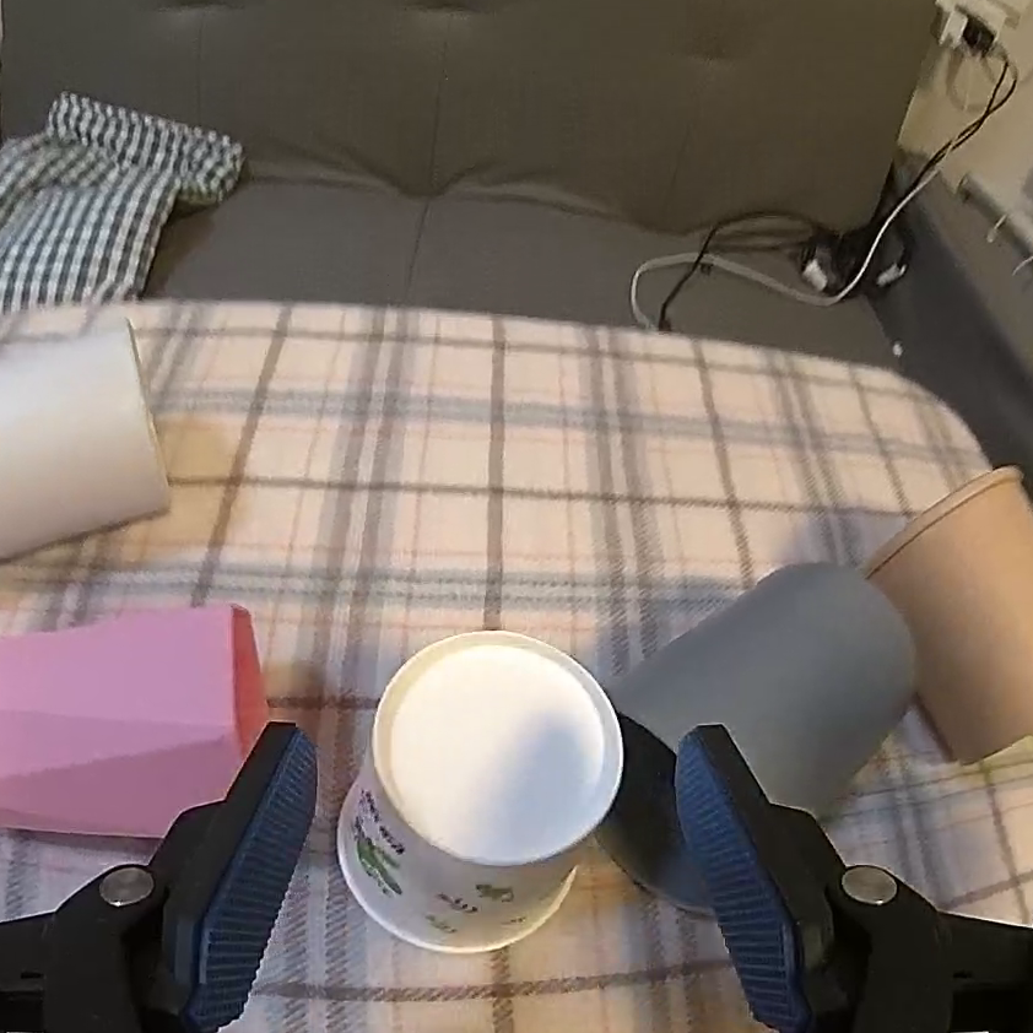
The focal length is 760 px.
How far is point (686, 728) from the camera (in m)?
0.175
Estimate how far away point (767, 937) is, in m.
0.071
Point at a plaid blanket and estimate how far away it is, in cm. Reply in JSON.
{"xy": [61, 218], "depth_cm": 61.1}
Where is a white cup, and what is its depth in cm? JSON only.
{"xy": [497, 745], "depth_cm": 15.4}
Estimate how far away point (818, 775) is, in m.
0.183
